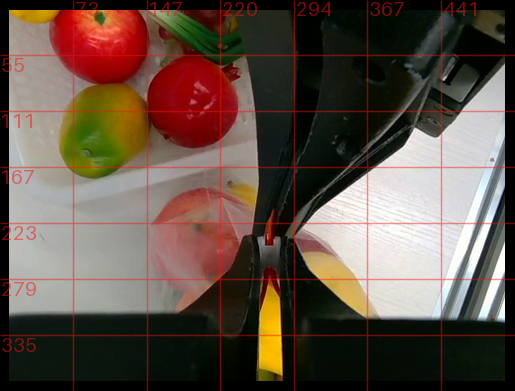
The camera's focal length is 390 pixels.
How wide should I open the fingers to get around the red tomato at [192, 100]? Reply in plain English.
Width-wise, the red tomato at [192, 100] comes in at 7.4 cm.
